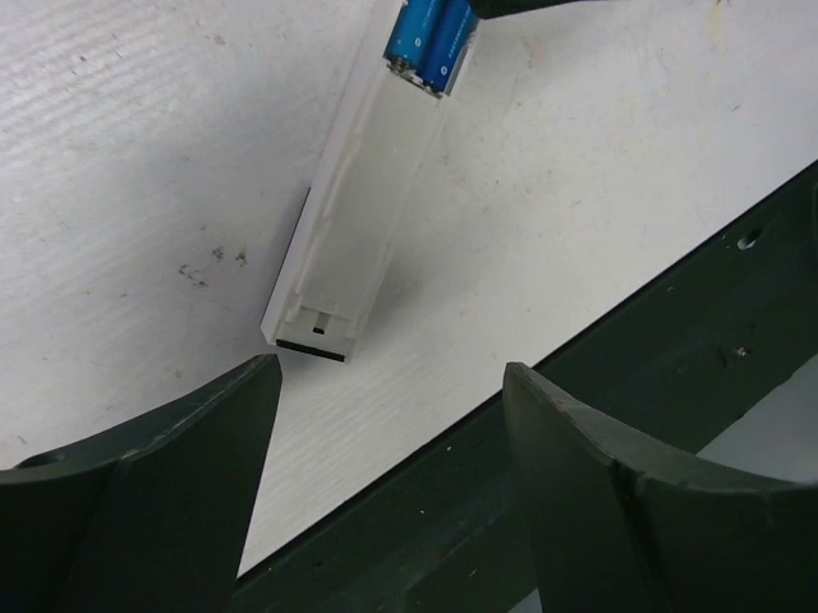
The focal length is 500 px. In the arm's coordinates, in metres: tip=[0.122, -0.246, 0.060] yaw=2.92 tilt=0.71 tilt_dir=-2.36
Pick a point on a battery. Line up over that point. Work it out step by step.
Battery: at (458, 19)
Where the gripper would land: (361, 342)
Error right in the picture ≈ 0.031 m
Error up in the picture ≈ 0.100 m
Picture right, in the arm's axes = (cos(yaw), sin(yaw)) = (cos(2.92), sin(2.92)) = (-0.976, 0.220)
Picture up, in the arm's axes = (-sin(yaw), cos(yaw)) = (-0.220, -0.976)
Move = error right * picture right + error up * picture up = 0.031 * (-0.976, 0.220) + 0.100 * (-0.220, -0.976) = (-0.052, -0.091) m
New position = tip + move = (0.122, -0.246) + (-0.052, -0.091) = (0.070, -0.337) m
Length of the move = sqrt((-0.052)^2 + (-0.091)^2) = 0.105 m
Lined up before moving (within 0.02 m)? 0.105 >= 0.02, so no
